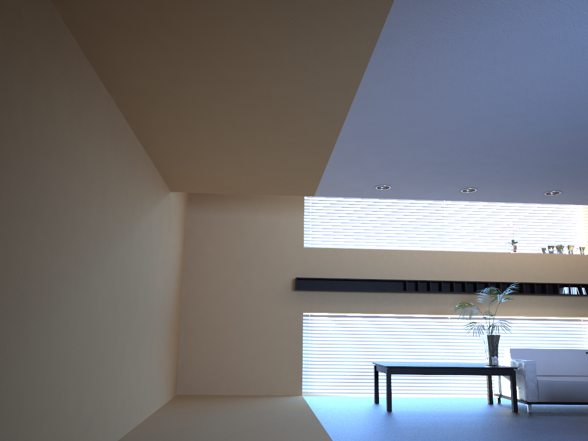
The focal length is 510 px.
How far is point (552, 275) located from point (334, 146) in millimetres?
5972

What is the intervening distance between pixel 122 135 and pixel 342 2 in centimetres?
259

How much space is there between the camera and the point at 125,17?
129 inches

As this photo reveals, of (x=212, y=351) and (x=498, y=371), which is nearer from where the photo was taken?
(x=498, y=371)

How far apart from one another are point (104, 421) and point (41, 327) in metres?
1.74

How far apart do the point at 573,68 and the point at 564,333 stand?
23.2 feet

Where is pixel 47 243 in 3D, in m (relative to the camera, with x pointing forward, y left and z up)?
(3.18, 1.54, -0.06)

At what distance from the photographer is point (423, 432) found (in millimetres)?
5531

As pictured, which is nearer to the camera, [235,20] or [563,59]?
[235,20]

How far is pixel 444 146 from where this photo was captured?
215 inches

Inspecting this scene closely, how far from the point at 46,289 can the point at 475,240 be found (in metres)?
8.21

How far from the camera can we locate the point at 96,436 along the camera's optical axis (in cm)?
427

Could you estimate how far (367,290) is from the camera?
8800mm

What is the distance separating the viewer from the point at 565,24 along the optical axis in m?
3.28

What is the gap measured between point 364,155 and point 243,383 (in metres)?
4.72

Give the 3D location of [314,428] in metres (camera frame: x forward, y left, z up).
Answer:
(5.67, -0.23, -2.17)

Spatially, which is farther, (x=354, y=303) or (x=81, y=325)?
(x=354, y=303)

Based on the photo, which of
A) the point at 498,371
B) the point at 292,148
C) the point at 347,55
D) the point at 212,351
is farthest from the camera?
the point at 212,351

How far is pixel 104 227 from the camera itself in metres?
4.33

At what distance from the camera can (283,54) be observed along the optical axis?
12.1 feet

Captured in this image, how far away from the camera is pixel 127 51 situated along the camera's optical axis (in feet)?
12.1

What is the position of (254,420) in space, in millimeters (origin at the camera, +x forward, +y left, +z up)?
(6158, 476, -2251)

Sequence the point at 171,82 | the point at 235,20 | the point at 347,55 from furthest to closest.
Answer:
1. the point at 171,82
2. the point at 347,55
3. the point at 235,20
